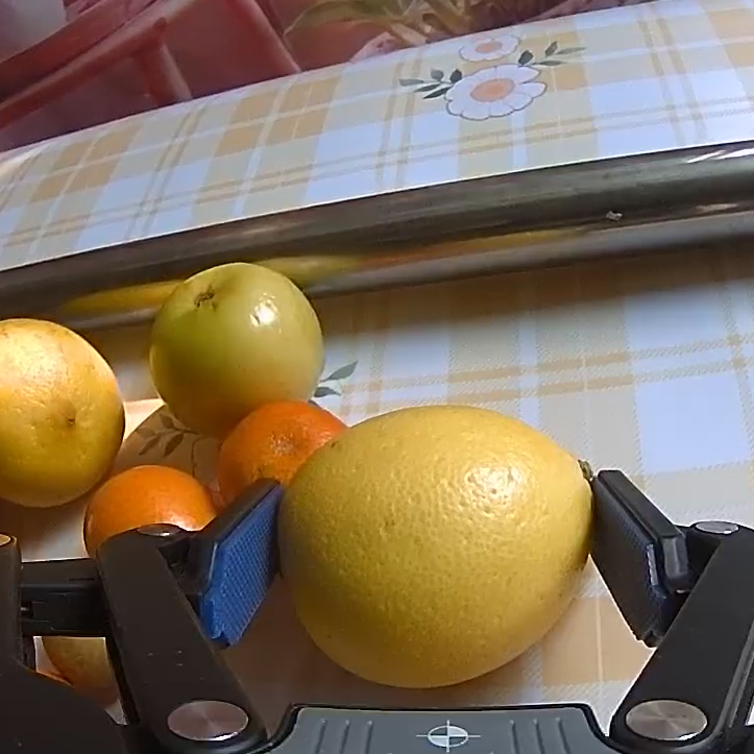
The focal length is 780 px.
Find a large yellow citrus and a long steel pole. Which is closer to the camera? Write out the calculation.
Large yellow citrus: pixel (434, 541), depth ≈ 11.3 cm
Long steel pole: pixel (580, 208), depth ≈ 20.3 cm
Compare the depths: 11.3 < 20.3
Answer: large yellow citrus
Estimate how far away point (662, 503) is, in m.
0.170
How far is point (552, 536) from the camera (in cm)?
11.8
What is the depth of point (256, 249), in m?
0.221
